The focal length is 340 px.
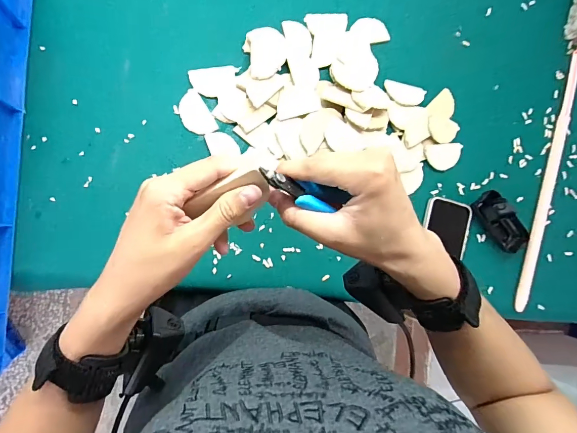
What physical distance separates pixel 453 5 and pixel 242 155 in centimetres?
45.4

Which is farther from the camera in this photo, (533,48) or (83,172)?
(533,48)

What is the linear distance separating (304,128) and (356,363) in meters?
0.364

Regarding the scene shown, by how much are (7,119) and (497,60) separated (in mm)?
782

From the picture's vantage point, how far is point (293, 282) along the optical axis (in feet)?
1.709

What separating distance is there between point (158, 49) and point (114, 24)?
0.074 m

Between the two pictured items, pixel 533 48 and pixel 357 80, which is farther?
pixel 533 48

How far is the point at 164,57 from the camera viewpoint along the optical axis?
494 mm

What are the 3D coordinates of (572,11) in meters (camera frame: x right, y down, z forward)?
(0.506, -0.369, 0.657)

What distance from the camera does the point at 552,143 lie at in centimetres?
64.2

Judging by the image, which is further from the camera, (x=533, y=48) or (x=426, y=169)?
(x=533, y=48)

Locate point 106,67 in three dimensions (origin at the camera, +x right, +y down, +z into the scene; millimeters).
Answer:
(-271, -222, 474)

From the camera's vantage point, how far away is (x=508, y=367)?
11.01 inches

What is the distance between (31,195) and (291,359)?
43.7 cm

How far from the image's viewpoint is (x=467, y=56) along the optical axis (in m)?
0.617

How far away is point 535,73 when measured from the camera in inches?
25.38

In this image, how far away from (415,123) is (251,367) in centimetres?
47.9

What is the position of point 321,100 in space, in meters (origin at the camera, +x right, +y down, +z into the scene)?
(0.050, -0.183, 0.536)

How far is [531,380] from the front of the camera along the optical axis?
0.282 metres

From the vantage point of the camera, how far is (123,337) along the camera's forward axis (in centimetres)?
21.9

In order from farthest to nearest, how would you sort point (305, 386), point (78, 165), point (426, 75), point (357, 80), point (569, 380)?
point (569, 380)
point (426, 75)
point (357, 80)
point (78, 165)
point (305, 386)

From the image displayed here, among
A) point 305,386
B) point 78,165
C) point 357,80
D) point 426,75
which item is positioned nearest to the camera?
point 305,386

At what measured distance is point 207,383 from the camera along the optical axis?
218mm
